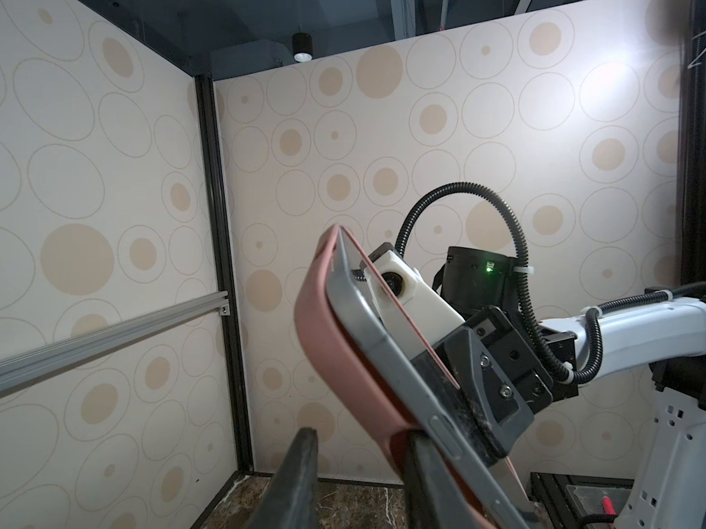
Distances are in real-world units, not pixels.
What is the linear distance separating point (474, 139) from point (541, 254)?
0.272 meters

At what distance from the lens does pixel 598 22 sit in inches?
22.99

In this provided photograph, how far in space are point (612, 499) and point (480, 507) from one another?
0.791 m

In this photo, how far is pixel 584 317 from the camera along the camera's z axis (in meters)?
0.327

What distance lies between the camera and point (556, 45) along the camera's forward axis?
603 mm

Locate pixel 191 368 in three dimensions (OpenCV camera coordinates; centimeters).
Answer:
(-36.8, 22.3, 71.0)

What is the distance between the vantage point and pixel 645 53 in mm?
572

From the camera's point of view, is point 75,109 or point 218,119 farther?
point 218,119

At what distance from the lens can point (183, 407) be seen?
26.72 inches

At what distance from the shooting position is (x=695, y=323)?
12.36 inches

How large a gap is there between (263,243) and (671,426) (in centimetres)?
78.8

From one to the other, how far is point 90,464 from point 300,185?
24.32 inches

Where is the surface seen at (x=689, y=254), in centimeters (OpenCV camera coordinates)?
(64.4, -1.7, 56.9)

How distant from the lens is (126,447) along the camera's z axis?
0.555 metres

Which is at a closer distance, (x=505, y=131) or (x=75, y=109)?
(x=75, y=109)

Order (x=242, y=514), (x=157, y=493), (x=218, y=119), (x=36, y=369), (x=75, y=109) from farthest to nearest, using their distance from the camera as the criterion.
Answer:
(x=218, y=119), (x=242, y=514), (x=157, y=493), (x=75, y=109), (x=36, y=369)

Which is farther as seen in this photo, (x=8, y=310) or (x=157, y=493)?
(x=157, y=493)

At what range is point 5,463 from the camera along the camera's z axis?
40.5cm

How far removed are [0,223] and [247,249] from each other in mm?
437

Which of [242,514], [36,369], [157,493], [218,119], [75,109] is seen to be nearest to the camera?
[36,369]

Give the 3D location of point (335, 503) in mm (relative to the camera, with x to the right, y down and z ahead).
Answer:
(-37, 491, 670)

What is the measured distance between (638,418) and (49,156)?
1.170m

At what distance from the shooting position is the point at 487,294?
0.890ft
